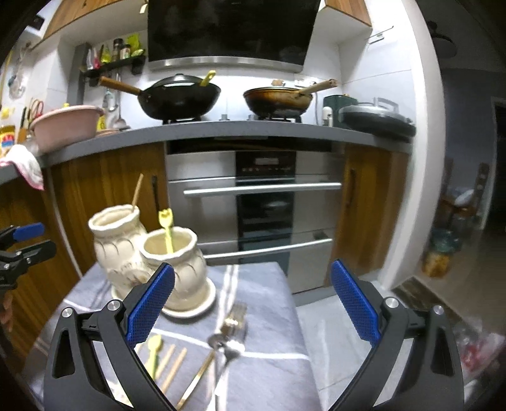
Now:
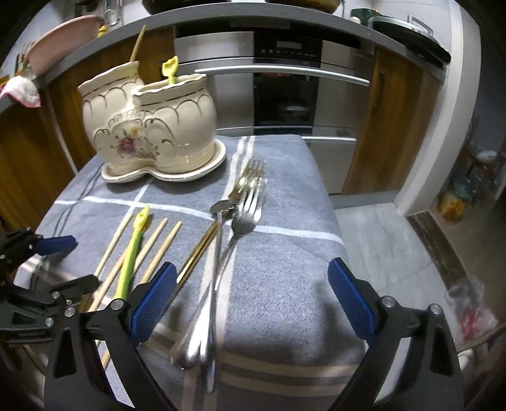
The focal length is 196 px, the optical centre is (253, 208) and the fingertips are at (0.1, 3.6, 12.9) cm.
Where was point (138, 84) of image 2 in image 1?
[141, 234]
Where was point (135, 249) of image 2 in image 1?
[154, 365]
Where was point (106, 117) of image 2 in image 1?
[119, 263]
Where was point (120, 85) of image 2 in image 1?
[127, 236]
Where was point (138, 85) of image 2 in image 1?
[142, 234]
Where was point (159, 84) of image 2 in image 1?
[158, 234]
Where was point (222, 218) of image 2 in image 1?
[216, 347]
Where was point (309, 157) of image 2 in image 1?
[284, 287]
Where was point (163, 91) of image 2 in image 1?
[166, 260]
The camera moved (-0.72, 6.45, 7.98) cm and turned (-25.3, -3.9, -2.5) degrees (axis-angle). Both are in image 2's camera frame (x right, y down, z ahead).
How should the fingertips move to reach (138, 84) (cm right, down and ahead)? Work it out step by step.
In image 1: (141, 234)
Lens distortion: too large to triangulate
Estimated depth: about 16.1 cm
Right of the camera: about -13.2 cm
Down from the camera: about -14.2 cm
Offset = (right, down, depth) - fingertips = (-13.2, -14.2, 16.1) - (0.1, 3.6, 12.9) = (-13.3, -17.8, 3.2) cm
Between the fingers? no
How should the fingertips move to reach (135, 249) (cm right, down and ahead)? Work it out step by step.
In image 1: (154, 365)
Lens distortion: too large to triangulate
Estimated depth: about 15.1 cm
Right of the camera: about -10.7 cm
Down from the camera: about 3.7 cm
Offset = (right, down, depth) - fingertips = (-10.7, 3.7, 15.1) - (0.1, 3.6, 12.9) = (-10.8, 0.1, 2.2) cm
Between the fingers? no
